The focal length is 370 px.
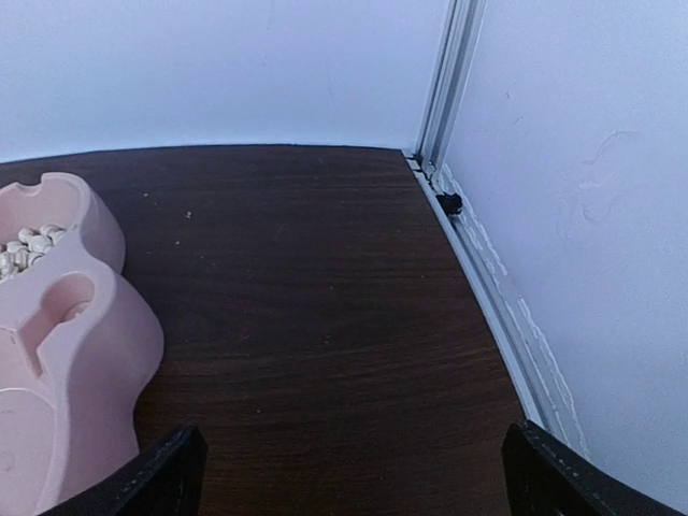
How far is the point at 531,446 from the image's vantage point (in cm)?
7.8

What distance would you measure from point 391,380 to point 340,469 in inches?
2.43

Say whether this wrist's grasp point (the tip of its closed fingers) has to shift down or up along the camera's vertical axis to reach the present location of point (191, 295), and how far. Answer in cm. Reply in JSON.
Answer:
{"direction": "up", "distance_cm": 2.8}

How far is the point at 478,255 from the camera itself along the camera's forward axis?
0.356m

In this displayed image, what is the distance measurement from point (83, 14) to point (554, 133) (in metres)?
0.491

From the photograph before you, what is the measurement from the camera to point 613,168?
194mm

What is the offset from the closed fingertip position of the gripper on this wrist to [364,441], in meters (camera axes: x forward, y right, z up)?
(0.080, 0.006, -0.042)

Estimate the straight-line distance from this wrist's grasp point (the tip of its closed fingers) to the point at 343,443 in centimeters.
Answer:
8.9

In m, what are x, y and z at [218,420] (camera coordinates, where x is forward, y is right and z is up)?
(0.169, -0.068, -0.086)

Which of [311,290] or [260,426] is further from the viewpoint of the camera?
[311,290]

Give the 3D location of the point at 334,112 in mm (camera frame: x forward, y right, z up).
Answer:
(412, -17, 170)

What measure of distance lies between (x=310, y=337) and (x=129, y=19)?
1.250ft

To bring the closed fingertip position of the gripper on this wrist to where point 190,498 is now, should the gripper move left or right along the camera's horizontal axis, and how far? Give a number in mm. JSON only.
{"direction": "left", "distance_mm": 47}

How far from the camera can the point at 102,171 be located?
1.054 feet

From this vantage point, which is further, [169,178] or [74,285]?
[169,178]

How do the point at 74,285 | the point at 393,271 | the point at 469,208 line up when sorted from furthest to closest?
the point at 469,208
the point at 393,271
the point at 74,285

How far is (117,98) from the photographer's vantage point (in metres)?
0.345

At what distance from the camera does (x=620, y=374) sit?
184mm

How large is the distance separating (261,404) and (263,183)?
0.704 feet

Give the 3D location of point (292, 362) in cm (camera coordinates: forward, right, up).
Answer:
(20.2, -3.3, -6.2)

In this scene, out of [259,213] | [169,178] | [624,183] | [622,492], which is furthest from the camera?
[169,178]

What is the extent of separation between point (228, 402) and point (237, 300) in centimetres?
7.2

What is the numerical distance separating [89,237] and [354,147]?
0.987 feet

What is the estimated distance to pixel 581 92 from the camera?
0.214 m

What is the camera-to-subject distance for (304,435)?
0.171 meters

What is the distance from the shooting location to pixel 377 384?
0.199m

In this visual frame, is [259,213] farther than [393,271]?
Yes
